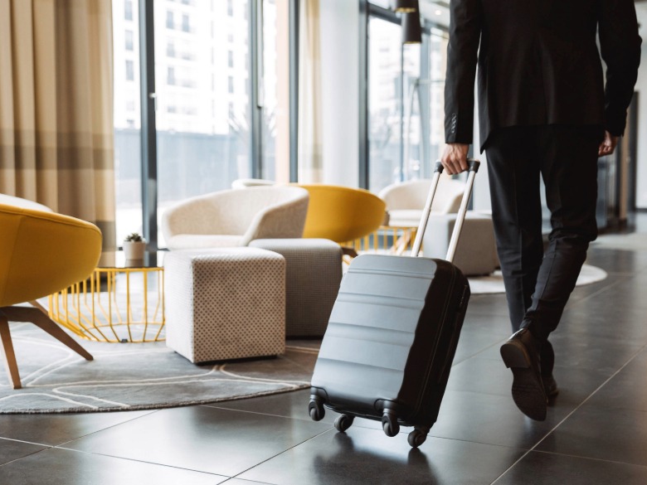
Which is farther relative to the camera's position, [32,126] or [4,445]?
[32,126]

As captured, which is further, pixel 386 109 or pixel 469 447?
pixel 386 109

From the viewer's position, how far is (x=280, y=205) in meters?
3.94

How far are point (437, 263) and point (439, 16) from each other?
28.8ft

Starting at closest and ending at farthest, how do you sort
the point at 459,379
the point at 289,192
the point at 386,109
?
the point at 459,379, the point at 289,192, the point at 386,109

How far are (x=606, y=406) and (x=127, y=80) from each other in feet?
15.7

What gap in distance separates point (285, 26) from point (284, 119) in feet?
2.93

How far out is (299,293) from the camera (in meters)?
3.46

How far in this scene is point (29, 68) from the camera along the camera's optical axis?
503 cm

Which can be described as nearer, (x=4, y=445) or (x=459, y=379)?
(x=4, y=445)

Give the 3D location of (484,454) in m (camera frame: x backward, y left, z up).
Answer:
(-1.94, -0.38, -0.49)

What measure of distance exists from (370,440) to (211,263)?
1.07 metres

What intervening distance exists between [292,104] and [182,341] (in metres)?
5.27

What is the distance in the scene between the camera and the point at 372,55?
9.42 m

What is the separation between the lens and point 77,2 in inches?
211

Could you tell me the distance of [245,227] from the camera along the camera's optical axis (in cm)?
454

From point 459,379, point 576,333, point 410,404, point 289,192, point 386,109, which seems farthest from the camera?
point 386,109

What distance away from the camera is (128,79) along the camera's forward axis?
20.5 feet

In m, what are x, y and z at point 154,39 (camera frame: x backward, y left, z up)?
(-6.41, 1.29, 1.55)

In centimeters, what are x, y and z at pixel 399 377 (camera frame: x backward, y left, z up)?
(-191, -17, -31)

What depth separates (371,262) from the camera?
6.80ft

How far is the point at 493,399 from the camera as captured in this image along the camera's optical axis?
245 cm

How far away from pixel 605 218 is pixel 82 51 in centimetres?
707
